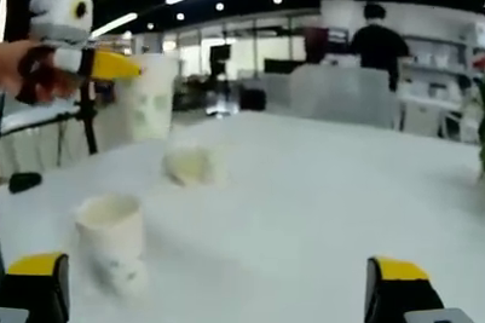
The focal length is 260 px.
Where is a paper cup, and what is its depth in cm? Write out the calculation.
Location: (144, 97)
Opposite edges: (146, 53), (146, 138)
Apparent size = 138 − 53 = 85 px
Real size ≈ 8.5 cm
Distance from the camera = focal length × real size ÷ apparent size = 260 × 8.5 ÷ 85 = 26.0 cm
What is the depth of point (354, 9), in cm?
388.3
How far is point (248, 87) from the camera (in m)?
4.609
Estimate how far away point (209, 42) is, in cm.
553.6
